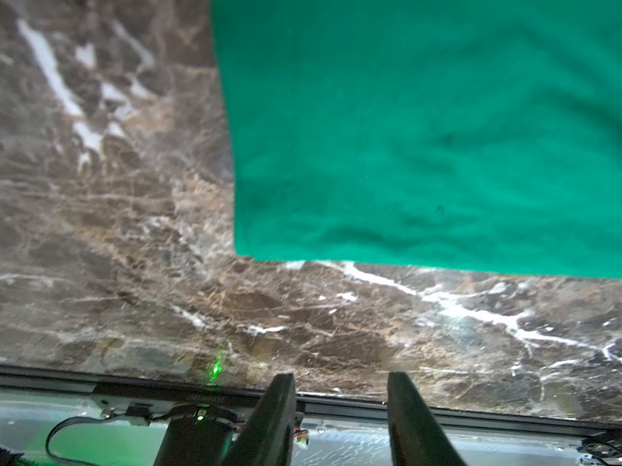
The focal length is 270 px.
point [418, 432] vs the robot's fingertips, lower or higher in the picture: lower
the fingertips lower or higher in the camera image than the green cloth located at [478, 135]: lower
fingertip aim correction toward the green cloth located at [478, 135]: 5 centimeters right, 7 centimeters up
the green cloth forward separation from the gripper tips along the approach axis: 5 centimeters
